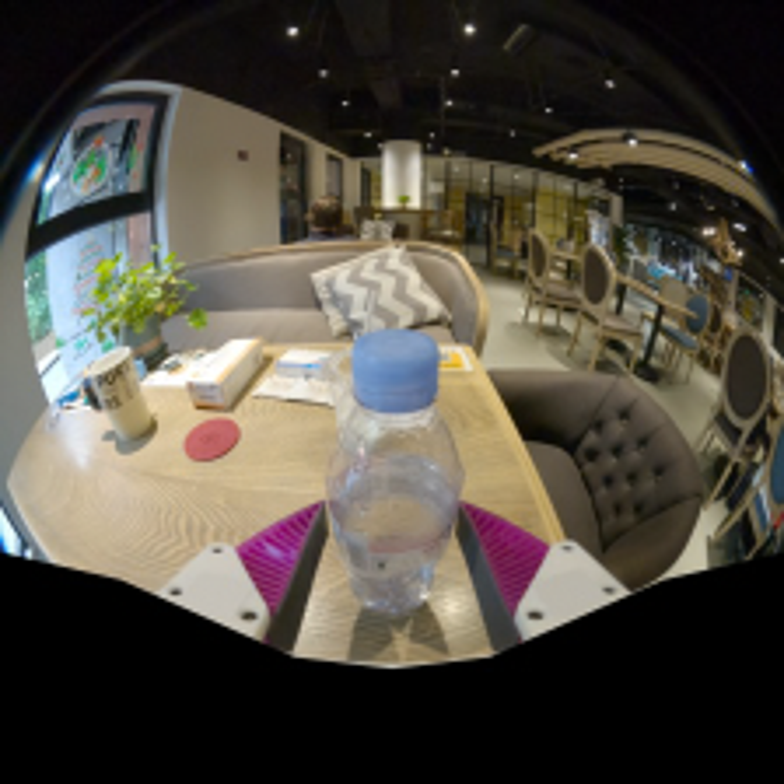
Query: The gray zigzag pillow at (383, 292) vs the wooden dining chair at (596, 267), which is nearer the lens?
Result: The gray zigzag pillow
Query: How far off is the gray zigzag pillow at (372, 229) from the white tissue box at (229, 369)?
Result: 141.1 in
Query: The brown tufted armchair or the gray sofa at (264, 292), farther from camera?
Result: The gray sofa
